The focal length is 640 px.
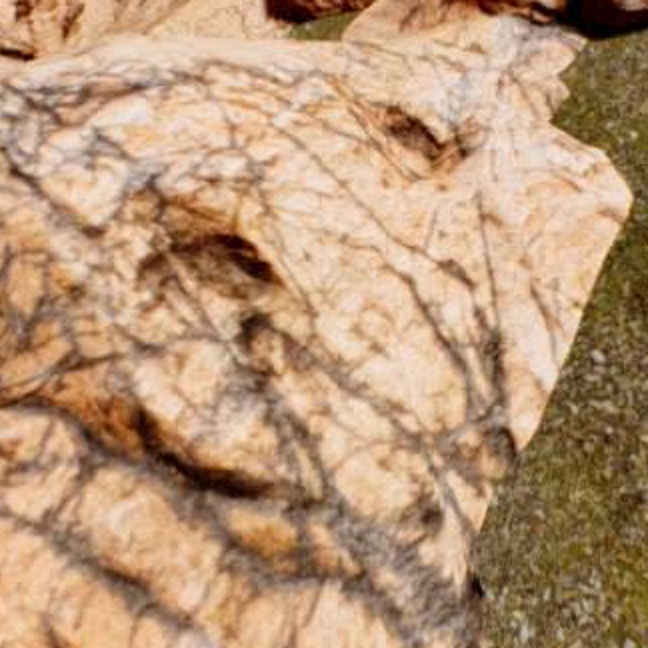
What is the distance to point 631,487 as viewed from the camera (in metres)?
3.17

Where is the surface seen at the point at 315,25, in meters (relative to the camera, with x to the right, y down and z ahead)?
(-0.09, -3.19, 6.59)

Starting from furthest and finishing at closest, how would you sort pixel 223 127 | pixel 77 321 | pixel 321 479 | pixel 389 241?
pixel 389 241, pixel 223 127, pixel 321 479, pixel 77 321

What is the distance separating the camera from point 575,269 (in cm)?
381

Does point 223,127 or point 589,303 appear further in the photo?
point 589,303

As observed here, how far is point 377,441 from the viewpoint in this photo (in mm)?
3328

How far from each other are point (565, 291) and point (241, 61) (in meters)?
2.41

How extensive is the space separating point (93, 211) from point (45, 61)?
1.50 meters

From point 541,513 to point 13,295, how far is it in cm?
276

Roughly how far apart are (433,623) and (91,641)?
144 cm

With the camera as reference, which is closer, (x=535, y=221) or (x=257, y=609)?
(x=257, y=609)

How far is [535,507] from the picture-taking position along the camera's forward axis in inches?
136

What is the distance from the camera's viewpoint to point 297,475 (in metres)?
3.12

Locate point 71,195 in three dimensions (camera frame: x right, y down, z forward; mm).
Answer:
(-1134, -612, 3133)

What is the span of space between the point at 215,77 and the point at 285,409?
1.93 meters

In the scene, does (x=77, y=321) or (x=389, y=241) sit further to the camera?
(x=389, y=241)

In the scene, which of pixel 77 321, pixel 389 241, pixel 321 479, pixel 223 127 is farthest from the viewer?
pixel 389 241

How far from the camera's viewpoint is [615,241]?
3827 mm

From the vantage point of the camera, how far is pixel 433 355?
143 inches

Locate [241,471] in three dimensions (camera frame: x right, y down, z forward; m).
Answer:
(-0.33, 0.62, 2.97)

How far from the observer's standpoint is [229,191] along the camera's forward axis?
333cm

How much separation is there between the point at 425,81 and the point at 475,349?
216 centimetres

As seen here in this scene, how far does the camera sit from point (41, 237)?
307 centimetres
